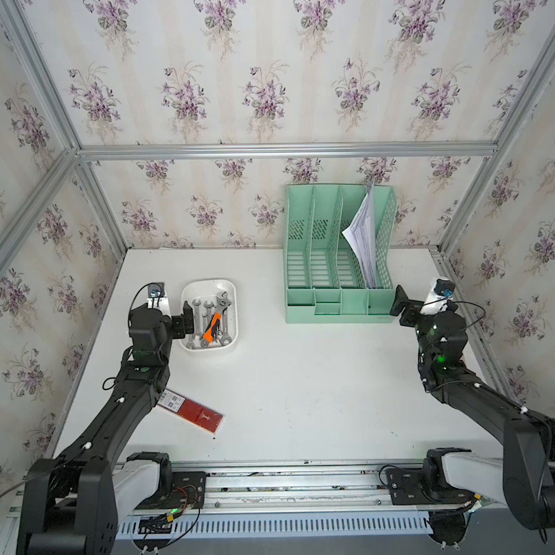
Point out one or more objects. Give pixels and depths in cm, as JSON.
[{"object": "white paper sheets", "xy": [360, 231], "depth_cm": 90.9}, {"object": "aluminium frame horizontal bar", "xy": [139, 147], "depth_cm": 97.4}]
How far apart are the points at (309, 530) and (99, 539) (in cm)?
46.4
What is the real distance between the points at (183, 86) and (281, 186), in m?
0.39
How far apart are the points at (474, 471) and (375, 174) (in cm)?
82.6
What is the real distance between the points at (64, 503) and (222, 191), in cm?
87.7
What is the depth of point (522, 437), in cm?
43.7
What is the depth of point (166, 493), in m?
0.67
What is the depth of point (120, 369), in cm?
64.2
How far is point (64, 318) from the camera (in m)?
0.95
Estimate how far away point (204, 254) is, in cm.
123.2
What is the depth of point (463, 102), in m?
0.90
